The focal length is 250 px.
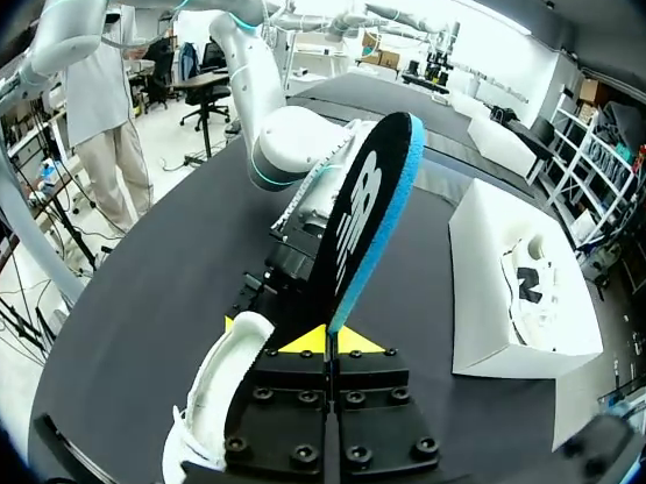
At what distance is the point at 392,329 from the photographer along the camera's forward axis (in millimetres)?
359

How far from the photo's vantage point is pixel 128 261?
367mm

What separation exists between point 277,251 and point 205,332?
194mm

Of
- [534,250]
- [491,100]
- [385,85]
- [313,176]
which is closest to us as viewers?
[313,176]

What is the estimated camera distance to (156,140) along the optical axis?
7.199 feet

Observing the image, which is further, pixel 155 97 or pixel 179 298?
pixel 155 97

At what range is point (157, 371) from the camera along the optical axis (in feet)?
0.848

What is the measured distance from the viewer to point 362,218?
9.5 centimetres

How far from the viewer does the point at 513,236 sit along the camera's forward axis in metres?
0.488

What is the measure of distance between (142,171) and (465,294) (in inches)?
64.56

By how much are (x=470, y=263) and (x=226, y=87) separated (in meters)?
3.238

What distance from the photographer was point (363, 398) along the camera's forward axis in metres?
0.065

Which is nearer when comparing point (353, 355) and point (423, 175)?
point (353, 355)

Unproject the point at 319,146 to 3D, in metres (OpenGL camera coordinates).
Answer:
(-0.005, 0.130, -0.314)

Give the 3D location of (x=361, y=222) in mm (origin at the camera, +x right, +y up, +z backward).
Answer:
(15, 7, -94)

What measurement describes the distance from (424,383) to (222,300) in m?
0.335

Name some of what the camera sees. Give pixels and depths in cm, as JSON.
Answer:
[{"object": "insole", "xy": [368, 212], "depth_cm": 9.1}, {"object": "shoe", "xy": [224, 382], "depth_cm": 22.8}]

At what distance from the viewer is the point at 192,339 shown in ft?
1.002
